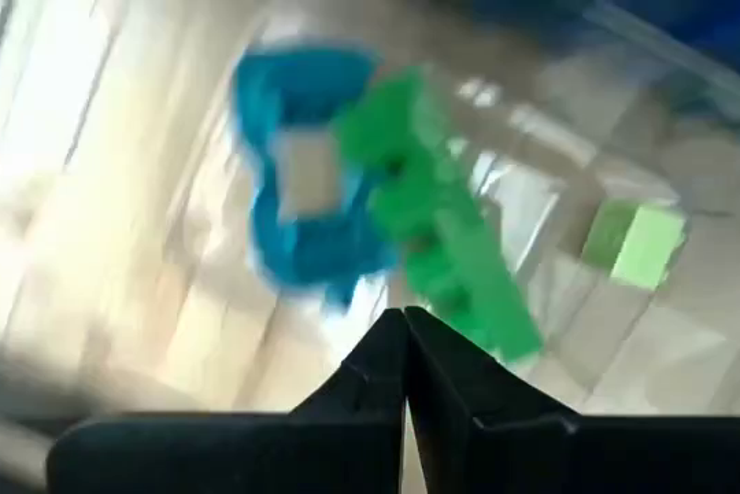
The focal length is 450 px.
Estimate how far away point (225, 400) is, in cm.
23.2
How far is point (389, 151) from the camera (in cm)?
15.5
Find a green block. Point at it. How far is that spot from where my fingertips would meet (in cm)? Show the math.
Where the fingertips would meet: pixel (407, 328), depth ~ 11.0 cm
Green block: pixel (635, 233), depth ~ 19.0 cm
Ahead = object depth - fingertip depth = 19.0 - 11.0 = 8.0 cm
Right of the fingertips ~ 10.6 cm
Down from the fingertips ~ -2.6 cm
Straight-line distance = sqrt(ahead**2 + right**2 + down**2) = sqrt(8.0**2 + 10.6**2 + (-2.6)**2) = 13.5 cm
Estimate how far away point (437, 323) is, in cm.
9.2
